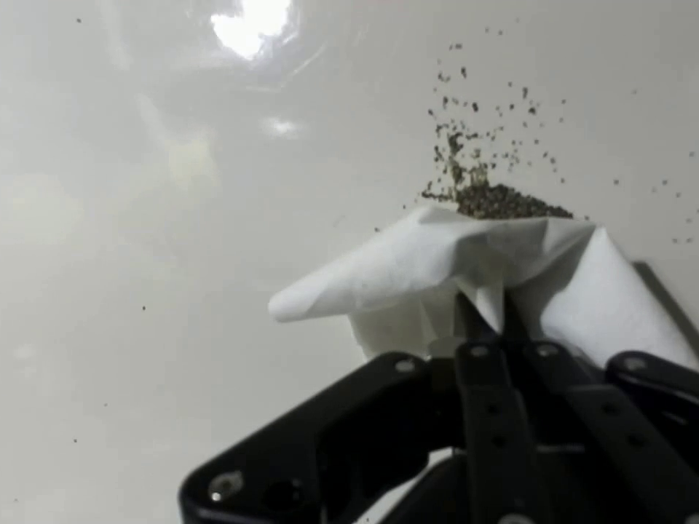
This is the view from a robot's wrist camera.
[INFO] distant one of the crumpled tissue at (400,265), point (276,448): the crumpled tissue at (400,265)
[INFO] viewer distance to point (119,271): 227 mm
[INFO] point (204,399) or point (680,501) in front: point (680,501)
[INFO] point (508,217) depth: 168 mm
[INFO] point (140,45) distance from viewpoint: 218 mm
